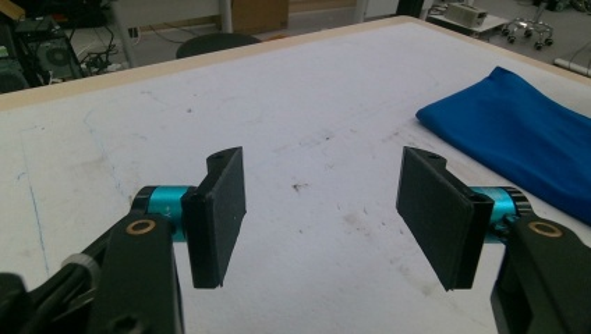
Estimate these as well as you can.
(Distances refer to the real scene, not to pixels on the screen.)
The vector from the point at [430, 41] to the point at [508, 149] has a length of thirty-two centimetres.
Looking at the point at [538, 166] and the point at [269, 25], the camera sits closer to the point at [538, 166].
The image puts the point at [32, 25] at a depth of one hundred twenty-eight centimetres.
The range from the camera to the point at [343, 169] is twenty-seven centimetres.
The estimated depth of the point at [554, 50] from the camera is two hundred forty-three centimetres.
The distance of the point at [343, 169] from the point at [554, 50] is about three hundred eleven centimetres.
